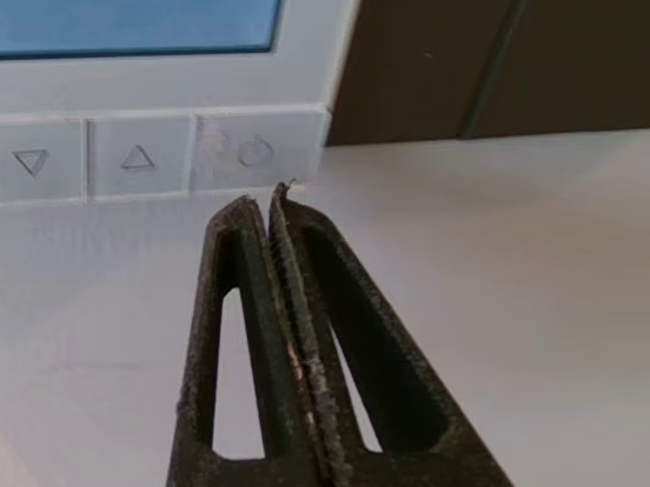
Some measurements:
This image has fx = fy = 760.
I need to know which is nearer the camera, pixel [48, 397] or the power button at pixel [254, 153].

The power button at pixel [254, 153]

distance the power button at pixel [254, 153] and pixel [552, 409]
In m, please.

0.155 m

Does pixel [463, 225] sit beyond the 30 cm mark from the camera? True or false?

False

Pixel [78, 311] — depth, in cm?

15.0 cm

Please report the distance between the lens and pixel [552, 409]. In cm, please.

23.7 cm

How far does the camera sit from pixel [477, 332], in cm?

20.0 cm

